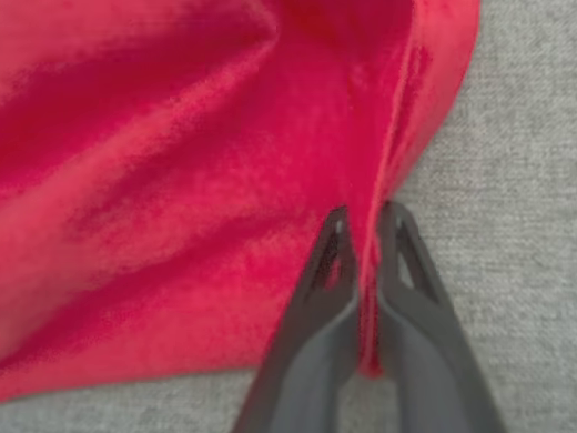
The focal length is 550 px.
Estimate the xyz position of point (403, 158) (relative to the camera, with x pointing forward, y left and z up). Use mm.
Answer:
(106, -23, 11)

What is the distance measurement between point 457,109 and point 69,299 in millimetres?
88

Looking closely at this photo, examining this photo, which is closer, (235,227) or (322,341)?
(322,341)

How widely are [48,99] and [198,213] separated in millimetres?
47

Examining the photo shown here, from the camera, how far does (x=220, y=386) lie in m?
0.104

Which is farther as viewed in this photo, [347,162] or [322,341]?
[347,162]

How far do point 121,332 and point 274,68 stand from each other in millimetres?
64

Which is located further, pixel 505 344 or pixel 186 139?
pixel 186 139

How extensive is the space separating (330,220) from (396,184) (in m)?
0.018

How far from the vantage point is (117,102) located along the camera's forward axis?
12.8cm

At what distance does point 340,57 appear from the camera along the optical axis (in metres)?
0.120

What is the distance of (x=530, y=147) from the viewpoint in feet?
0.343

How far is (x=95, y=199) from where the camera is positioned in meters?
0.117

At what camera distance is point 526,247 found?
0.098 metres

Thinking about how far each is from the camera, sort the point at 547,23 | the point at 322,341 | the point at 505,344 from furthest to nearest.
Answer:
the point at 547,23 → the point at 505,344 → the point at 322,341

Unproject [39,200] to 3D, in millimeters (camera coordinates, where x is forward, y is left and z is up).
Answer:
(120, 51, 4)

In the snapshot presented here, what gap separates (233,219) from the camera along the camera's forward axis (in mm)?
111

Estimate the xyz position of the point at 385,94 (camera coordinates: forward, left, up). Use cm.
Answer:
(10.9, -2.0, 2.5)

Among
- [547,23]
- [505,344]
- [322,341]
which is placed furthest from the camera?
[547,23]

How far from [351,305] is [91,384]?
59mm

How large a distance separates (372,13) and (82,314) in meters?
0.088

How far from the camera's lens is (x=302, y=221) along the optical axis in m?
0.108

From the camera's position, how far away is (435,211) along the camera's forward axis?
10.5 cm
